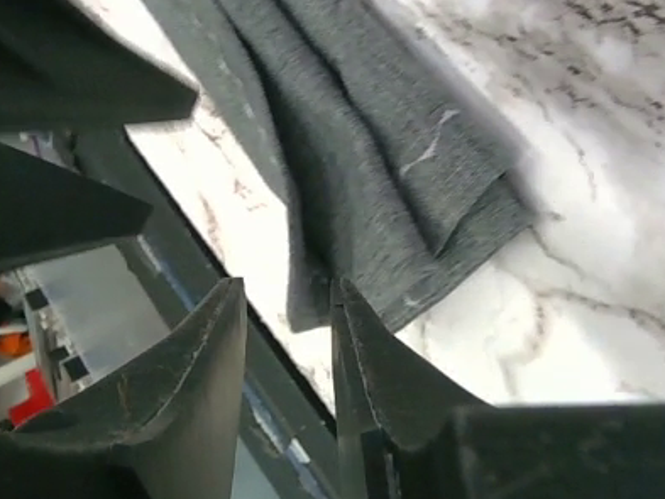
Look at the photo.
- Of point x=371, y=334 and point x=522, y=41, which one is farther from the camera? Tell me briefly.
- Looks like point x=522, y=41.
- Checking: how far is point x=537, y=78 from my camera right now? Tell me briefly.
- It's about 6.8 in away.
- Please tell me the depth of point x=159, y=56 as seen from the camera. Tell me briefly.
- It's about 13.4 in away.
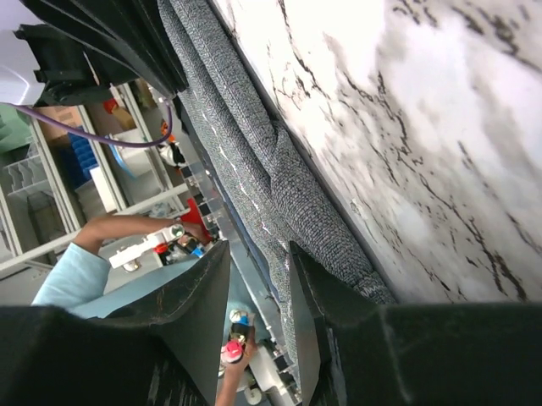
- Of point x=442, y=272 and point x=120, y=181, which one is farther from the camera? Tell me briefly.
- Looks like point x=120, y=181.
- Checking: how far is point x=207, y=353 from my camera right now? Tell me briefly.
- It's about 3.8 in away.
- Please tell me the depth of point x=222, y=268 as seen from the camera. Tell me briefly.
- It's about 4.8 in away.
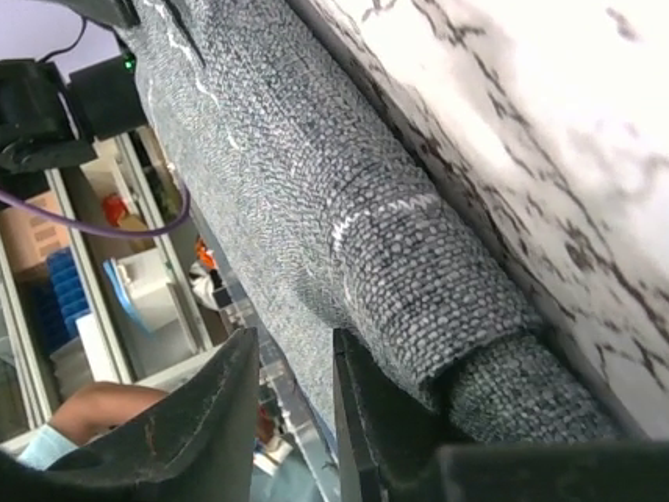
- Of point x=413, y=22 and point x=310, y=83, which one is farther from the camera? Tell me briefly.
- Looks like point x=310, y=83.
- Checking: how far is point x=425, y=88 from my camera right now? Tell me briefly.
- It's about 2.9 in away.
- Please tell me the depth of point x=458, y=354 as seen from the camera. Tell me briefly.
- It's about 2.8 in away.
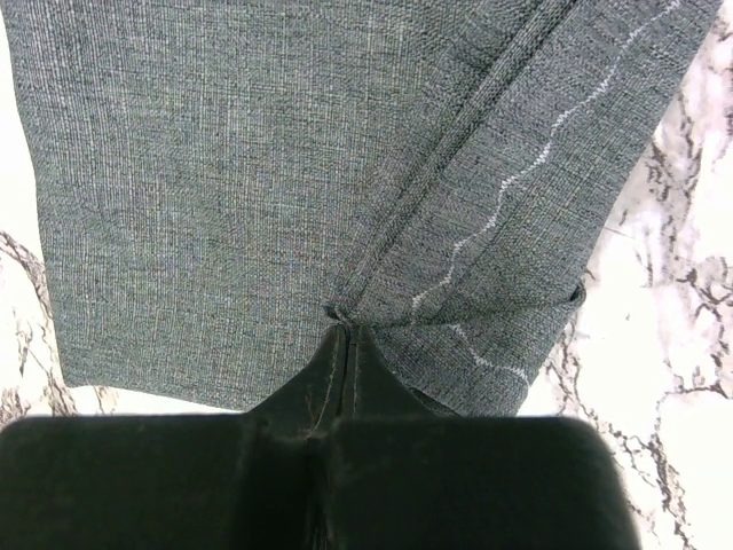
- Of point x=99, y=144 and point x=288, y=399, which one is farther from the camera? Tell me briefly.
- Looks like point x=99, y=144.
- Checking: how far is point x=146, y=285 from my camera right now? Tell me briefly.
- It's about 6.3 in away.
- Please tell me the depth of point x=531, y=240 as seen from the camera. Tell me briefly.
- It's about 5.2 in away.
